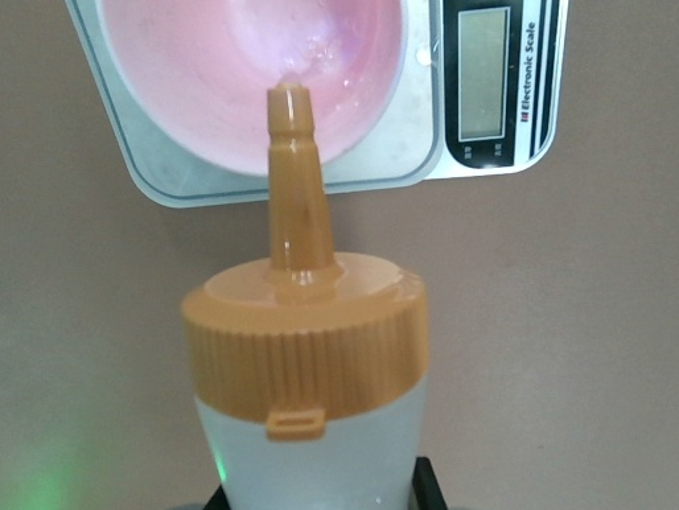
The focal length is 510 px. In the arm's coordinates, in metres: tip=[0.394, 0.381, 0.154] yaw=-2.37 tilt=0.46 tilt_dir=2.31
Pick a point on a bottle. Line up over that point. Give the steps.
Bottle: pixel (319, 508)
Spot straight below the gripper: (351, 286)
Gap right in the picture ≈ 0.000 m
Gap up in the picture ≈ 0.050 m, ignoring height (the point only appears below the landing spot because of the viewpoint)
Picture right, in the arm's axes = (cos(yaw), sin(yaw)) = (cos(-2.37), sin(-2.37)) = (-0.717, -0.697)
Picture up, in the arm's axes = (-sin(yaw), cos(yaw)) = (0.697, -0.717)
Move = gap right * picture right + gap up * picture up = 0.000 * (-0.717, -0.697) + 0.050 * (0.697, -0.717) = (0.035, -0.036) m
Target = tip + move = (0.394, 0.381) + (0.035, -0.036) = (0.429, 0.345) m
Distance to move = sqrt(0.035^2 + (-0.036)^2) = 0.050 m
Lined up before the move (within 0.02 m)? 0.050 >= 0.02, so no
